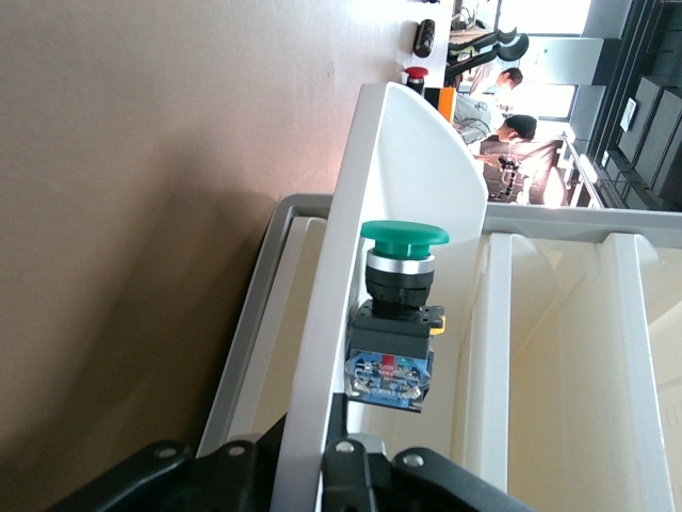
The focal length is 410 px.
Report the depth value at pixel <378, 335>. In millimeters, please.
about 157 millimeters
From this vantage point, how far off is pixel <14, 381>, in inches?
about 5.2 inches
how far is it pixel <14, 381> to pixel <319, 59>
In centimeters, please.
about 29.0 centimeters
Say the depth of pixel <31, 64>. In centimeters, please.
about 12.3 centimeters
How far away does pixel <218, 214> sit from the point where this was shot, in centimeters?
about 22.6 centimeters
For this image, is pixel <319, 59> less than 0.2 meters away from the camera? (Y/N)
N
